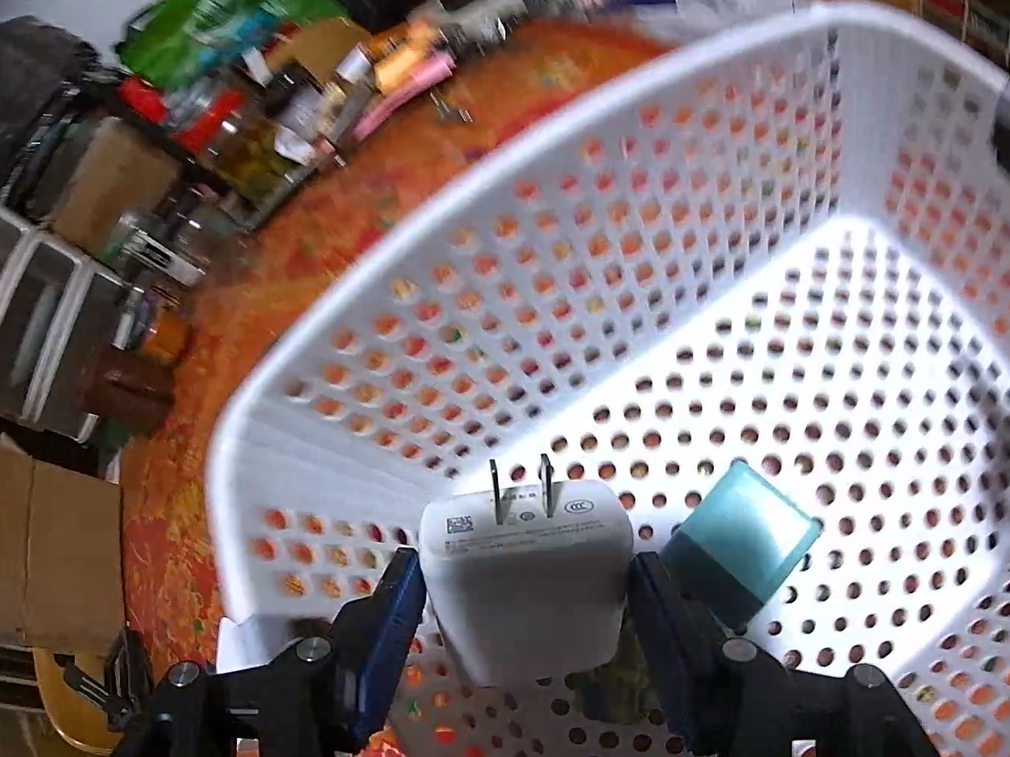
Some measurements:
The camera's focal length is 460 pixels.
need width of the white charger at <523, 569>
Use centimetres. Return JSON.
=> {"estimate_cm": 5.0}
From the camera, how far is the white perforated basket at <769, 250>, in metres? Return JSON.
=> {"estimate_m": 0.208}
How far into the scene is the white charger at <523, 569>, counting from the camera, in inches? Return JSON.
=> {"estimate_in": 4.1}
